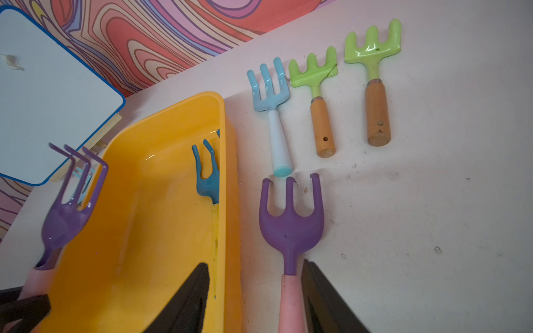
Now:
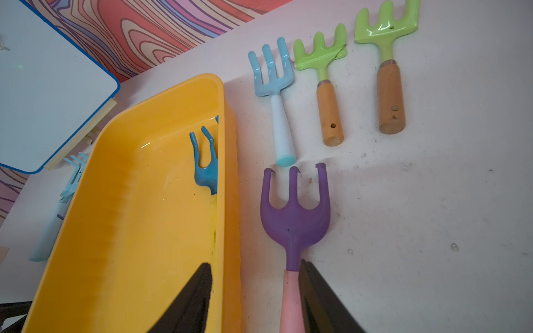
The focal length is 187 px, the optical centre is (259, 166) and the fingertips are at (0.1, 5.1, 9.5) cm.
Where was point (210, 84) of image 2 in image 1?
[211, 101]
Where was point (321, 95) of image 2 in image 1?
[315, 110]
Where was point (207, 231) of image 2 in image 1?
[209, 239]
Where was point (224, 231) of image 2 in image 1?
[225, 239]
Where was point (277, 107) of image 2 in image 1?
[274, 121]
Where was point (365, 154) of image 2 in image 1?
[355, 165]
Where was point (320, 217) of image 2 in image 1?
[314, 224]
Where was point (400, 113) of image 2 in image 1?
[385, 127]
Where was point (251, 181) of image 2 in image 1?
[250, 190]
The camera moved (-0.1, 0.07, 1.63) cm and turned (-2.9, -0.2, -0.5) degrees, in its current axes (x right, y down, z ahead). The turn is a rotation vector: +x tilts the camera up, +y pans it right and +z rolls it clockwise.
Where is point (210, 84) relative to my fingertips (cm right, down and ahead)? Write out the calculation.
Same point in image 1: (211, 101)
Lens distortion: small
Corrected for the turn = (211, 101) rotated by (2.9, 0.2, 0.5) degrees = (211, 90)
Disparity in y = 90 - 84 = 6 px, too small to triangulate
Estimated depth: about 26.4 cm
Right of the camera: about -6.9 cm
Down from the camera: about -10.8 cm
Offset = (right, down, depth) - fingertips = (-6.9, -10.8, 26.4) - (0.1, 5.1, 9.5) = (-7.0, -15.9, 16.9) cm
Between the fingers? no
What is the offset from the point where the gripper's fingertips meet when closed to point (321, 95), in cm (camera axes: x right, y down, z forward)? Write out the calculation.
Same point in image 1: (315, 110)
Lens distortion: small
Corrected for the turn = (315, 110) rotated by (2.9, 0.2, 0.5) degrees = (317, 100)
Disparity in y = 100 - 95 = 5 px, too small to triangulate
Estimated depth: about 24.2 cm
Right of the camera: about 8.1 cm
Down from the camera: about -8.6 cm
Offset = (right, down, depth) - fingertips = (8.1, -8.6, 24.2) - (0.1, 5.1, 9.5) = (8.0, -13.7, 14.7) cm
Between the fingers? no
